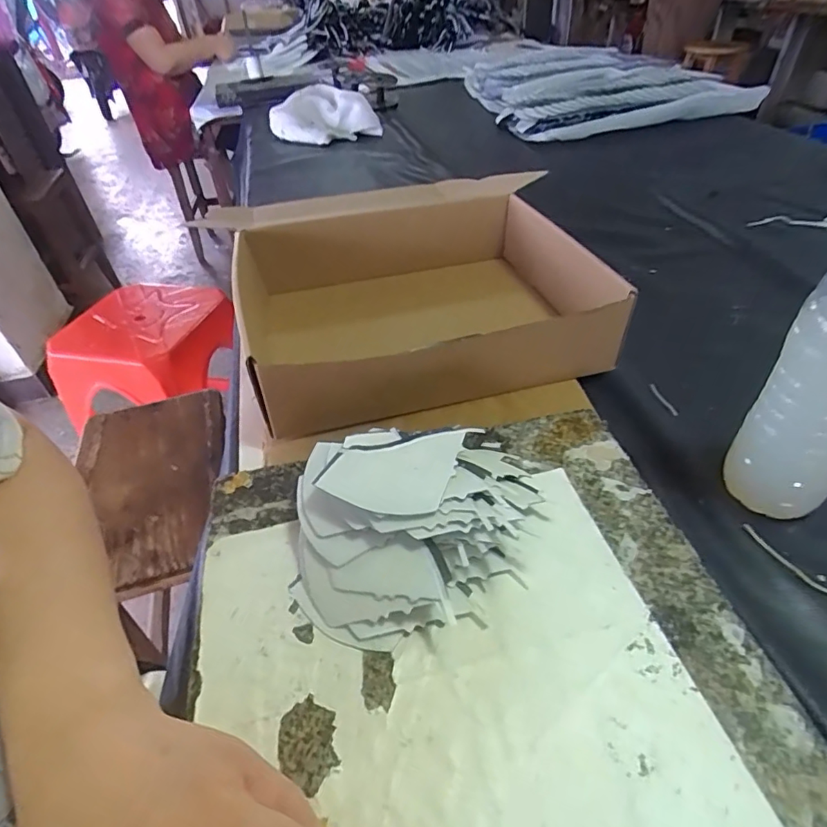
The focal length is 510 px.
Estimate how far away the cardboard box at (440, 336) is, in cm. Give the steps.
Opposite edges: (241, 364), (636, 290)
True size ≈ 42.4 cm
Apparent size = √((636 − 241)² + (364 − 290)²) = 402 px
Distance from the camera = focal length × true size ÷ apparent size = 510 × 42.4 ÷ 402 = 53.8 cm
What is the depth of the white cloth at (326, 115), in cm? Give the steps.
Opposite edges: (269, 125), (373, 110)
True size ≈ 24.6 cm
Apparent size = √((373 − 269)² + (125 − 110)²) = 105 px
Distance from the camera = focal length × true size ÷ apparent size = 510 × 24.6 ÷ 105 = 119.5 cm
